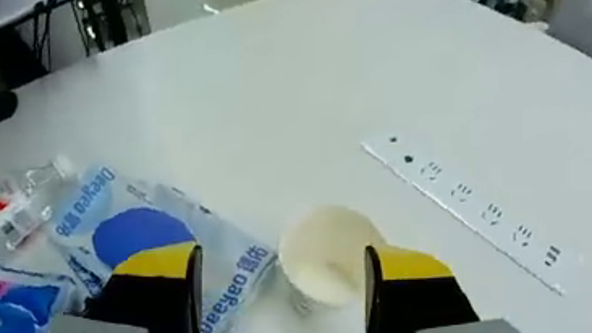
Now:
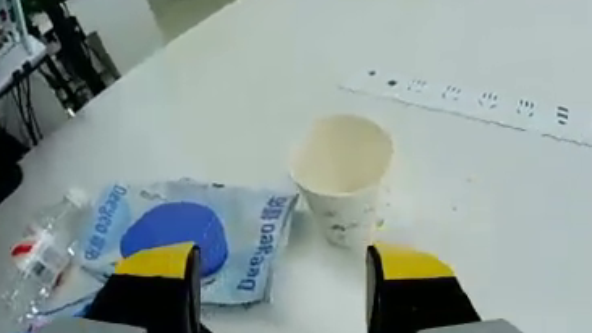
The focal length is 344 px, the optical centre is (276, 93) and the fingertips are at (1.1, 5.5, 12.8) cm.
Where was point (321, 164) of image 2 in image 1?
[309, 253]
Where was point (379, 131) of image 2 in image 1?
[374, 234]
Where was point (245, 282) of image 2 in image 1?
[203, 324]
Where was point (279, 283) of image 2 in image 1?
out of view
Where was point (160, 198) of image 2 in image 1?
[146, 199]
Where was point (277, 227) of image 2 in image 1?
[249, 280]
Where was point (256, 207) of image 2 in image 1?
[235, 251]
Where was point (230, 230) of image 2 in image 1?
[206, 264]
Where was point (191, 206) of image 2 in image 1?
[174, 221]
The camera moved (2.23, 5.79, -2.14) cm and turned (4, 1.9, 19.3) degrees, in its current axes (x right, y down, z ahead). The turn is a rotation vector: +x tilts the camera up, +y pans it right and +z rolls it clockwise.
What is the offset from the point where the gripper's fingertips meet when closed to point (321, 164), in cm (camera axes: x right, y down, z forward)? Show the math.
In image 1: (309, 253)
Lens distortion: too large to triangulate
Estimated depth ≈ 23.5 cm
Right of the camera = (x - centre x) · depth / focal length = (321 - 276) · 23.5 / 344 = 3.1 cm
Down from the camera = (y - centre y) · depth / focal length = (164 - 93) · 23.5 / 344 = 4.9 cm
Offset = (right, down, depth) - fingertips = (3.1, 4.9, 23.5) - (1.1, 5.5, 12.8) = (2.0, -0.6, 10.7) cm
Between the fingers? no
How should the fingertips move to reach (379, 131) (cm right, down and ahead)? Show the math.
In image 1: (374, 234)
Lens distortion: too large to triangulate
Estimated depth ≈ 21.2 cm
Right of the camera ≈ 6.6 cm
Down from the camera ≈ 2.4 cm
Offset = (right, down, depth) - fingertips = (6.6, 2.4, 21.2) - (1.1, 5.5, 12.8) = (5.5, -3.1, 8.4) cm
Between the fingers? no
